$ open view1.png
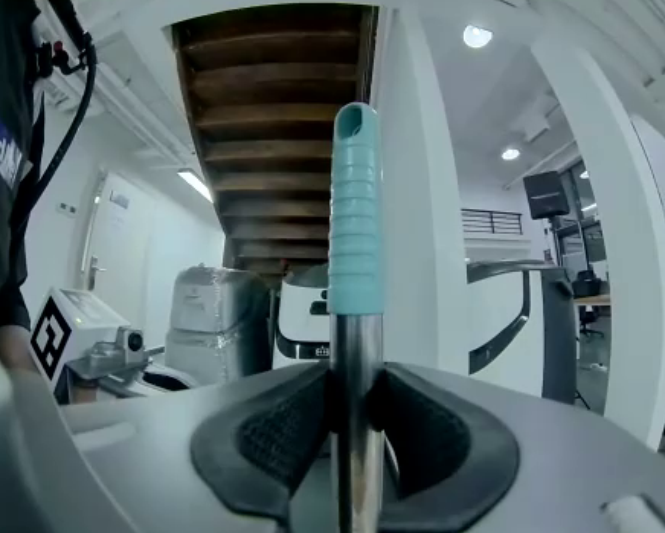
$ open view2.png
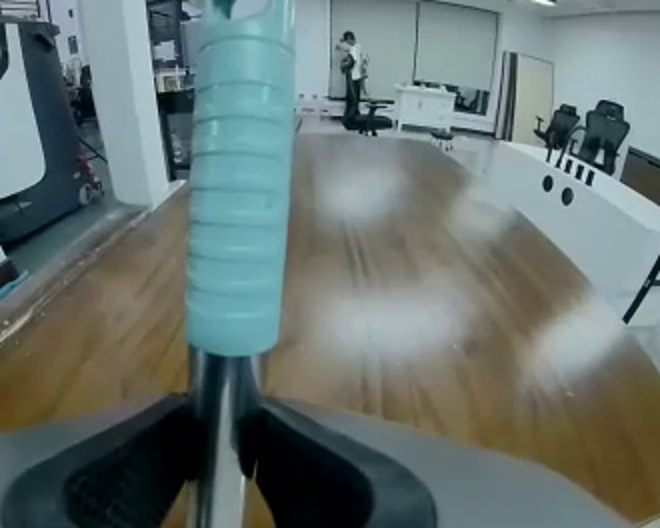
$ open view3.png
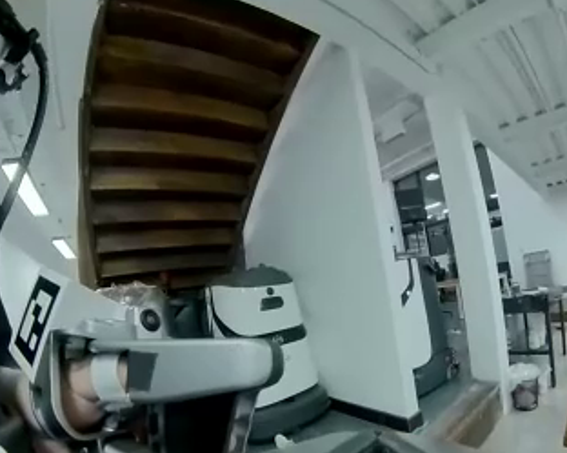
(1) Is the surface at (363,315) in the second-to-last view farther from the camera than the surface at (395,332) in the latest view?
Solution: Nope
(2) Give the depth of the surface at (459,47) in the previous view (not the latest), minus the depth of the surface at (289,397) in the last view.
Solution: 10.1 feet
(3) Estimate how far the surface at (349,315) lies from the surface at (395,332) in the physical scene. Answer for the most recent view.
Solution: ~1.1 feet
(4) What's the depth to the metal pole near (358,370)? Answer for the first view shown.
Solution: ~0.3 feet
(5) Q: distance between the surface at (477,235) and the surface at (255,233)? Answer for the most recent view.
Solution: ~6.4 feet
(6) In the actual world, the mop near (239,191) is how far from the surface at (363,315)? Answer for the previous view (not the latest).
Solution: ~0.7 feet
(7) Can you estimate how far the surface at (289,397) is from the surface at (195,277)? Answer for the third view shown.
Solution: ~5.2 feet
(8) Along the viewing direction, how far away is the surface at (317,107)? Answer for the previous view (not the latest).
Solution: ~17.2 feet
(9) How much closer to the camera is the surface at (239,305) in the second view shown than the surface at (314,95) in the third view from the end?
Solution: 4.1 feet
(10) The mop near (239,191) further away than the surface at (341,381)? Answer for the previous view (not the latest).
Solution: Nope
